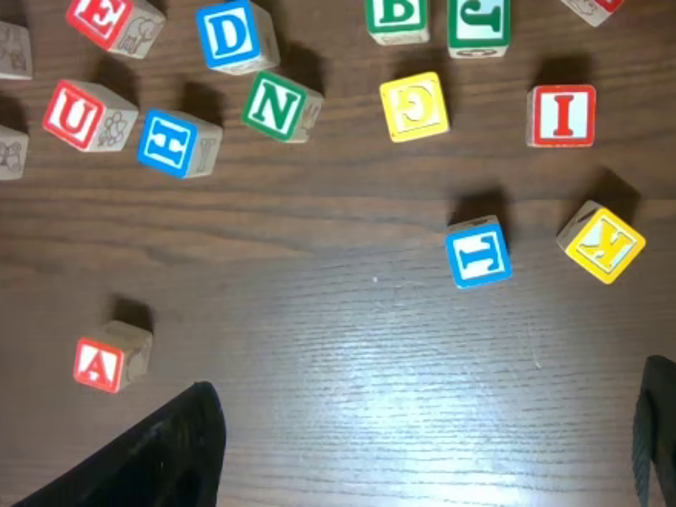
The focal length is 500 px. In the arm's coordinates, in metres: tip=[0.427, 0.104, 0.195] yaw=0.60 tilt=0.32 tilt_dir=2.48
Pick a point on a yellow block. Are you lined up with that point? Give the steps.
Yellow block: pixel (414, 106)
Spot straight below the gripper: (449, 255)
Offset right in the image ≈ -0.019 m
Offset up in the image ≈ 0.077 m
Image right, in the arm's axes = (cos(yaw), sin(yaw)) = (cos(0.60), sin(0.60)) = (0.825, 0.565)
Image up, in the arm's axes = (-sin(yaw), cos(yaw)) = (-0.565, 0.825)
Move = offset right × image right + offset up × image up = -0.019 × (0.825, 0.565) + 0.077 × (-0.565, 0.825) = (-0.059, 0.053) m
New position = tip + move = (0.427, 0.104) + (-0.059, 0.053) = (0.368, 0.157) m
Distance to move = √((-0.059)² + 0.053²) = 0.079 m
Lined up (within 0.02 m)? 0.079 ≥ 0.02, so no
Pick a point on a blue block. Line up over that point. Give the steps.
Blue block: pixel (475, 245)
Spot straight below the gripper: (449, 255)
Offset right in the image ≈ 0.014 m
Offset up in the image ≈ 0.006 m
Image right, in the arm's axes = (cos(yaw), sin(yaw)) = (cos(0.60), sin(0.60)) = (0.825, 0.565)
Image up, in the arm's axes = (-sin(yaw), cos(yaw)) = (-0.565, 0.825)
Move = offset right × image right + offset up × image up = 0.014 × (0.825, 0.565) + 0.006 × (-0.565, 0.825) = (0.008, 0.013) m
New position = tip + move = (0.427, 0.104) + (0.008, 0.013) = (0.435, 0.117) m
Distance to move = √(0.008² + 0.013²) = 0.015 m
Lined up to begin with (within 0.02 m)? 0.015 < 0.02, so yes
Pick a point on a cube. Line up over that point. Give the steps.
Cube: pixel (598, 240)
Spot straight below the gripper: (449, 255)
Offset right in the image ≈ 0.076 m
Offset up in the image ≈ 0.010 m
Image right, in the arm's axes = (cos(yaw), sin(yaw)) = (cos(0.60), sin(0.60)) = (0.825, 0.565)
Image up, in the arm's axes = (-sin(yaw), cos(yaw)) = (-0.565, 0.825)
Move = offset right × image right + offset up × image up = 0.076 × (0.825, 0.565) + 0.010 × (-0.565, 0.825) = (0.057, 0.051) m
New position = tip + move = (0.427, 0.104) + (0.057, 0.051) = (0.484, 0.155) m
Distance to move = √(0.057² + 0.051²) = 0.076 m
Lined up to begin with (within 0.02 m)? 0.076 ≥ 0.02, so no
